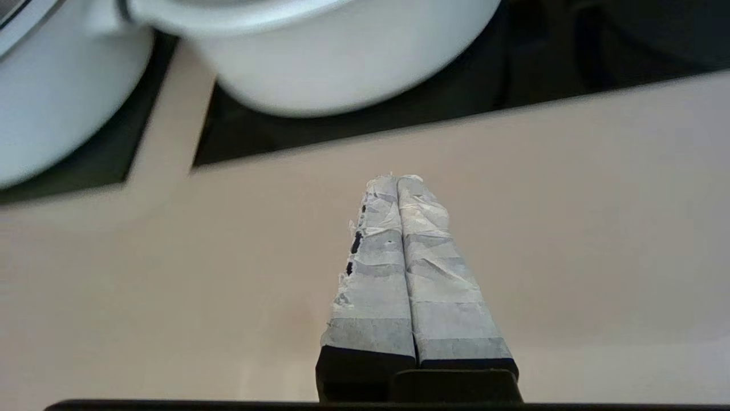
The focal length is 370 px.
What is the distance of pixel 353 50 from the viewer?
280mm

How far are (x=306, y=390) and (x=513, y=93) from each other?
0.276 metres

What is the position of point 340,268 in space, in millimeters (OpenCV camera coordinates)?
(-19, 43, 275)

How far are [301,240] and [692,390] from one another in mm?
253

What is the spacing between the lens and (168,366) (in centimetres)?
27.2

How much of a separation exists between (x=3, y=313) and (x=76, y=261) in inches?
3.02

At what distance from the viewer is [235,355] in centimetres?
26.3

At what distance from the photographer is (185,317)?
0.288 m

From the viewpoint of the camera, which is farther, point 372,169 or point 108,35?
point 108,35

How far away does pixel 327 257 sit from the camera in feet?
0.925

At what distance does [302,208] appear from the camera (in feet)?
1.017

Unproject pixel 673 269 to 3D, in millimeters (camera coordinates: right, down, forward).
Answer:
(183, 35, 218)

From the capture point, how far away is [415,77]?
318 millimetres

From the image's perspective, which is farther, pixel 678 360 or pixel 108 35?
pixel 108 35

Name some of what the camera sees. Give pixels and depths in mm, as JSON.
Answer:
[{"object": "counter", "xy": [397, 152], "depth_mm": 311}]

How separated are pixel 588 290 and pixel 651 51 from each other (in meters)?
0.211

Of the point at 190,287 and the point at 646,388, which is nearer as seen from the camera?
the point at 646,388

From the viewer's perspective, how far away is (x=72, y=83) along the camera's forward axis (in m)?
0.376
